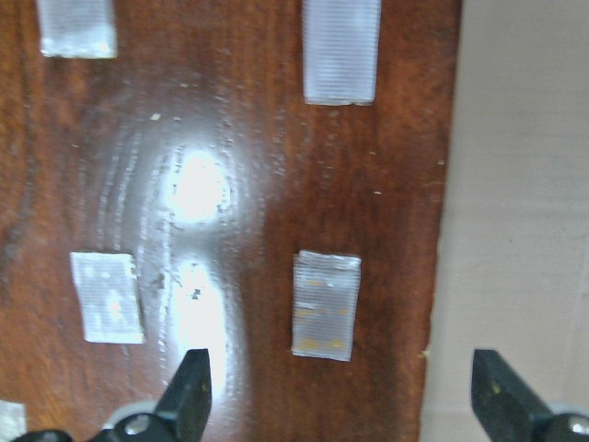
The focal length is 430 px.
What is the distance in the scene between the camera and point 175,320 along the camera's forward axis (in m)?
0.240

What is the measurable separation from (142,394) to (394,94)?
220mm

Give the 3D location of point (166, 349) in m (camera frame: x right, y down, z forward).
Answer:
(-0.075, 0.073, 0.245)

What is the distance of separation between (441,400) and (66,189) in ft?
1.442

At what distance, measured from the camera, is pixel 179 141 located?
0.709 ft

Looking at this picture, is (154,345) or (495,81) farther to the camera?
(495,81)

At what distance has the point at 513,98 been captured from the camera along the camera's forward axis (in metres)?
0.401

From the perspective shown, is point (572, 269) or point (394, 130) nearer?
point (394, 130)

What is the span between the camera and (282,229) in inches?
8.88

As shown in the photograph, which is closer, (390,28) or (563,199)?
(390,28)

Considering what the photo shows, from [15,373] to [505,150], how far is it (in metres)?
0.433

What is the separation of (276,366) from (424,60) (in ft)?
0.593

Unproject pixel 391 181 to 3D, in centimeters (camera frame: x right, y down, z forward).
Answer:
(4.8, -2.1, 21.8)

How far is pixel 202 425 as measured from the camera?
0.137 meters

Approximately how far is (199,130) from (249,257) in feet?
0.233

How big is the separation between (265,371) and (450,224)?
10.58 inches

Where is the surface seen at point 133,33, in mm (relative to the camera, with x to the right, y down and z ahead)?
(-78, -90, 204)

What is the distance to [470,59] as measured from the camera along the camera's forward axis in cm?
39.5

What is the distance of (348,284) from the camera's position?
23.0 cm

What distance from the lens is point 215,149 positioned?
217mm

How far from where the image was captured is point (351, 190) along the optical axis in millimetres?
219

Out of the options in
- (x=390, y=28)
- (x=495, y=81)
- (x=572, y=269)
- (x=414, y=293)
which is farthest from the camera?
(x=572, y=269)

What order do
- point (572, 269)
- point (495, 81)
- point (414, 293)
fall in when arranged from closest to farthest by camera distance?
1. point (414, 293)
2. point (495, 81)
3. point (572, 269)
